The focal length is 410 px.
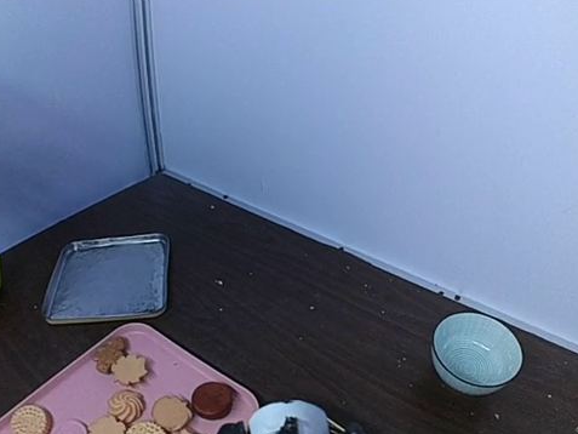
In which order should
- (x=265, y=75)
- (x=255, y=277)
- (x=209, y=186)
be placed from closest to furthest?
1. (x=255, y=277)
2. (x=265, y=75)
3. (x=209, y=186)

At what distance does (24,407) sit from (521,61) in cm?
69.8

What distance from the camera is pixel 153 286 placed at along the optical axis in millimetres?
569

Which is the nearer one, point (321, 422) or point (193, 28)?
point (321, 422)

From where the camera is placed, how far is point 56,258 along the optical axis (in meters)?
0.610

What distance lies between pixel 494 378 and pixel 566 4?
0.431 meters

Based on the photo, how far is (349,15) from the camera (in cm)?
51.7

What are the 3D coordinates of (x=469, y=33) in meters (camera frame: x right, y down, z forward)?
(0.219, -0.223, 0.433)

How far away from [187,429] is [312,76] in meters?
0.503

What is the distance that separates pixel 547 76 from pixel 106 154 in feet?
2.641

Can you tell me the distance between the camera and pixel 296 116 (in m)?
0.645

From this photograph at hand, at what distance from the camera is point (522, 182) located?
0.466 meters

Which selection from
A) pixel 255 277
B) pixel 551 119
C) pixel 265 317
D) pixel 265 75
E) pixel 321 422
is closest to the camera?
pixel 321 422

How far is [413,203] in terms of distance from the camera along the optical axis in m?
0.581

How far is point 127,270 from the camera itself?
0.594m

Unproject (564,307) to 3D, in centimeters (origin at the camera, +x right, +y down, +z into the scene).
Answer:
(39.2, 12.7, 48.7)

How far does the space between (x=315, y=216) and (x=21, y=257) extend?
52.3 centimetres

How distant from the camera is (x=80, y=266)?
59.4cm

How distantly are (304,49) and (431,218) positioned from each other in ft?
1.026

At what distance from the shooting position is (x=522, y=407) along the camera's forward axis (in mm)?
399

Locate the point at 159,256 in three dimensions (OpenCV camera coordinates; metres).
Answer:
(-0.205, 0.062, 0.628)

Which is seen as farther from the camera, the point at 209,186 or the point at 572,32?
the point at 209,186

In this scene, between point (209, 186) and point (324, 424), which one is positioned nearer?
point (324, 424)
